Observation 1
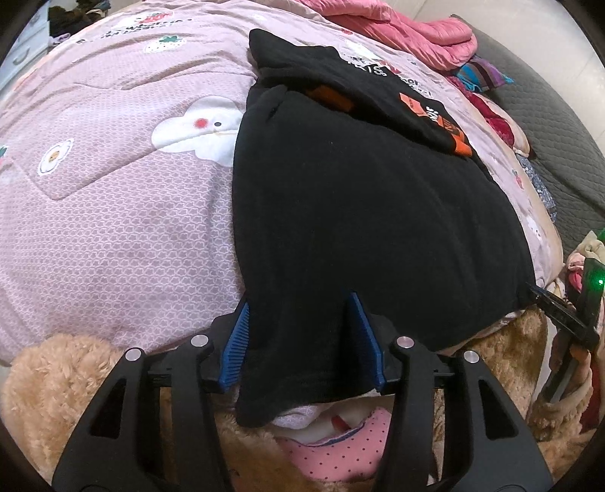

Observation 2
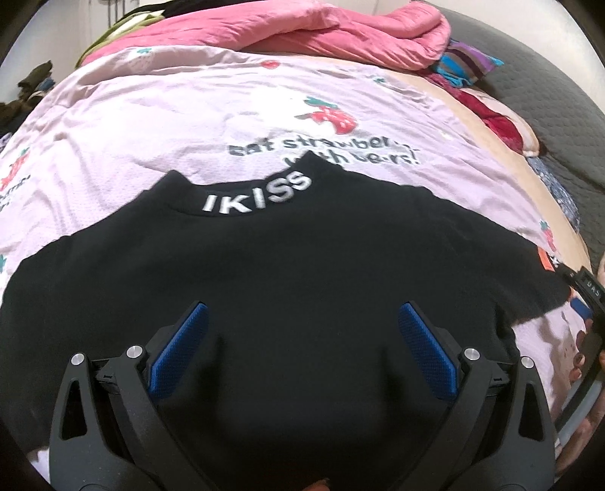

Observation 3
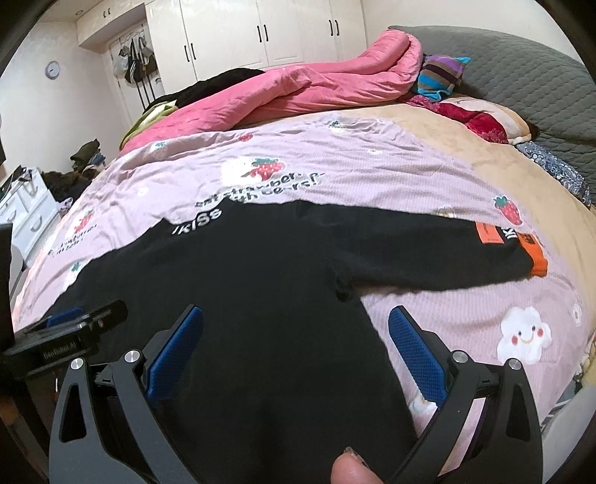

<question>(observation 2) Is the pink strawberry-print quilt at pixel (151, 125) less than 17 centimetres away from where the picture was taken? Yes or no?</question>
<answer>no</answer>
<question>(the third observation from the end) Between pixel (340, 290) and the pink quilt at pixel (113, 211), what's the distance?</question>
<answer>roughly 13.3 centimetres</answer>
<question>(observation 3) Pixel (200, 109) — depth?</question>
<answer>roughly 71.2 centimetres</answer>
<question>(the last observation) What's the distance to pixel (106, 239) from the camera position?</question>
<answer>roughly 37.5 centimetres</answer>
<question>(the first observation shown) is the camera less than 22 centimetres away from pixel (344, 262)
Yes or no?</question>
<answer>yes</answer>
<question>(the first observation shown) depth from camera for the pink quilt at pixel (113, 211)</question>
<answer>roughly 9.7 centimetres</answer>
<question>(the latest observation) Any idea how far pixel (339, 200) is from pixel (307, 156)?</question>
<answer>roughly 19.1 centimetres</answer>
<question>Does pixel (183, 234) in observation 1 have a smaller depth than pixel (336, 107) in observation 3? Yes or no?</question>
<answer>yes</answer>
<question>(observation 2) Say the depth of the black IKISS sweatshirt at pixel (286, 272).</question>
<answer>roughly 15.2 centimetres</answer>
